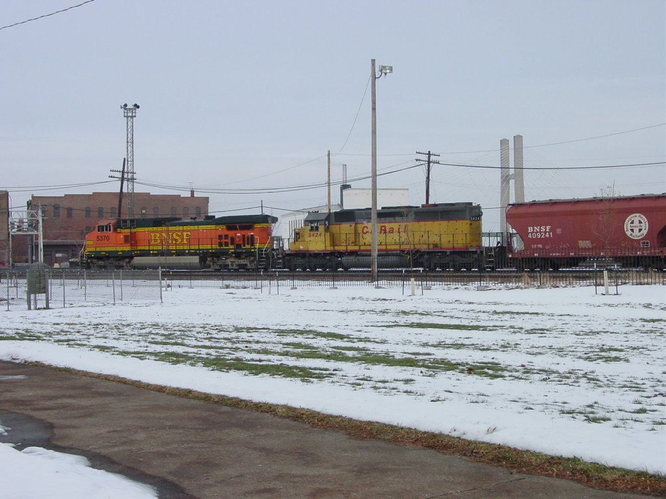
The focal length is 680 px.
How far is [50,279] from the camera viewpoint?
29516 millimetres

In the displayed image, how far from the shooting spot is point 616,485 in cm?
541

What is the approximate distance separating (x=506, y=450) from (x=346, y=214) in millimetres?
39953

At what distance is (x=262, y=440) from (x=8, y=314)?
65.3 feet

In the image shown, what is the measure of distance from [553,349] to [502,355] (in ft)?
4.26

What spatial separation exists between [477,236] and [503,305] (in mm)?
19914

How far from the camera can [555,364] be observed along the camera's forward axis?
36.1 feet

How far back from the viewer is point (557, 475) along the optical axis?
568 cm

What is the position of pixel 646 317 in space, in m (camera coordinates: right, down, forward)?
(8.33, 1.80, 17.97)

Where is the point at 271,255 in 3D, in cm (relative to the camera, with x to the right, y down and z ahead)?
(-450, 45, 4956)

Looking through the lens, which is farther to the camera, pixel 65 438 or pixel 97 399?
pixel 97 399

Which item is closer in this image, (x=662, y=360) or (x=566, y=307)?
(x=662, y=360)

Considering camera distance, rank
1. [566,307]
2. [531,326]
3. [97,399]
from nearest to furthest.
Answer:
[97,399] < [531,326] < [566,307]

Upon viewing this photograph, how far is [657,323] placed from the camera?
16578 millimetres

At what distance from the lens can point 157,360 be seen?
481 inches

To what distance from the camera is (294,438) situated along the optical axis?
7039 millimetres

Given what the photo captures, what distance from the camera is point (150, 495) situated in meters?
5.18

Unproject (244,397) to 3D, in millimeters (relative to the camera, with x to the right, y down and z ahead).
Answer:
(-1173, 1978, 9008)

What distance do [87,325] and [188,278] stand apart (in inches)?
891

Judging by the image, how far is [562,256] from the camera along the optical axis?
36562 mm

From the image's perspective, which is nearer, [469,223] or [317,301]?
[317,301]

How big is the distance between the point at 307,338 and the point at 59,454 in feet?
30.3

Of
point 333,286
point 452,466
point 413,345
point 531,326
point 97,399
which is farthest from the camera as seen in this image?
point 333,286
